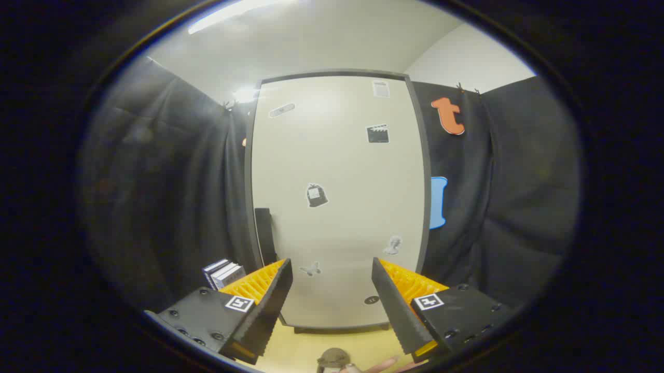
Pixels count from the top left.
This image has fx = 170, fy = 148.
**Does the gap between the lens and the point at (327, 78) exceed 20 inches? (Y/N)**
N

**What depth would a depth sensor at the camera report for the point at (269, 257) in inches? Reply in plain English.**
Its depth is about 11.3 inches.

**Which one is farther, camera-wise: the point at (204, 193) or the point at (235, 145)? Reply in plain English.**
I'd go with the point at (235, 145).

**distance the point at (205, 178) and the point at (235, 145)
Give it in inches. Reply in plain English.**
Close to 11.6 inches.

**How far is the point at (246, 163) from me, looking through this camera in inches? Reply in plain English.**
Somewhere near 11.8 inches.

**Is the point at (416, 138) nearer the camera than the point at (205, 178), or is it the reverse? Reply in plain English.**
The point at (416, 138), by the look of it.

